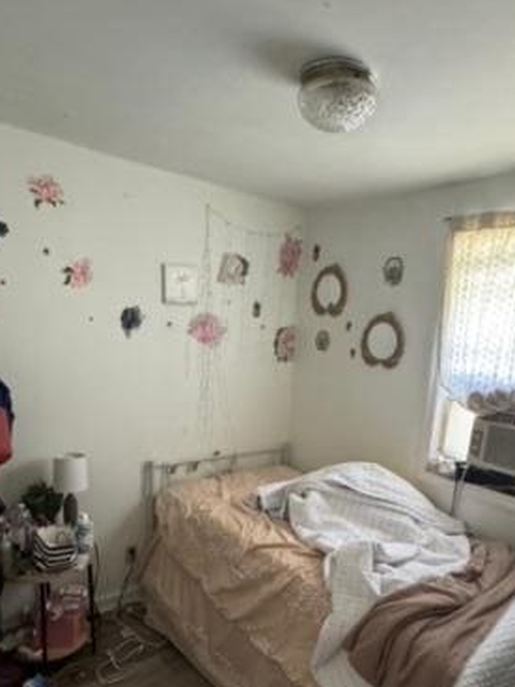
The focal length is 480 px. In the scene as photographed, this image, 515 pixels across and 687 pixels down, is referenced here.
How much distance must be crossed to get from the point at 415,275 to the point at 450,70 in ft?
4.12

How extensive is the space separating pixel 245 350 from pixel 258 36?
186 centimetres

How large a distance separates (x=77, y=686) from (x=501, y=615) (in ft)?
6.16

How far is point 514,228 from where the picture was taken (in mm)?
2248

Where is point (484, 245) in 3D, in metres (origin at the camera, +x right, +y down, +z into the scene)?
(1.08, -0.43, 2.36)

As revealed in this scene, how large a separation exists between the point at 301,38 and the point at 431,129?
28.3 inches

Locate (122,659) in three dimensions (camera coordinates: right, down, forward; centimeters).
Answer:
(-69, 161, 219)

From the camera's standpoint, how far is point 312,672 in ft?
4.92

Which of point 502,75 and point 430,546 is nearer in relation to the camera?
point 502,75

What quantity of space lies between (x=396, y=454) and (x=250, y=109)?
1.86 m

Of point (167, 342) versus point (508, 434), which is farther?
point (167, 342)

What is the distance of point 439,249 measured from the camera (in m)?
2.59

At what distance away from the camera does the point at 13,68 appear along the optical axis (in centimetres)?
174

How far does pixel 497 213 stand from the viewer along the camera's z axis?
2.32 metres

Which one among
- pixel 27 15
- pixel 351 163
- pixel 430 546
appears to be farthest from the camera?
pixel 351 163

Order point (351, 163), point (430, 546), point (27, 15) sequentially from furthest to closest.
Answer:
point (351, 163) → point (430, 546) → point (27, 15)

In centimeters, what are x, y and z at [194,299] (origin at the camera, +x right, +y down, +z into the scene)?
(-35, -21, 283)

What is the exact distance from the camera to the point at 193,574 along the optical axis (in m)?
2.18

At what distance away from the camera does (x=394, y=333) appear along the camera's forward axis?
9.01 ft

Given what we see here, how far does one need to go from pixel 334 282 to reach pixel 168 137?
1315mm

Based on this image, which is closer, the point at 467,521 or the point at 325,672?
the point at 325,672

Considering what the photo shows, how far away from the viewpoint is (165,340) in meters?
2.74

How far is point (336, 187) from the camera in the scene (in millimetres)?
2768
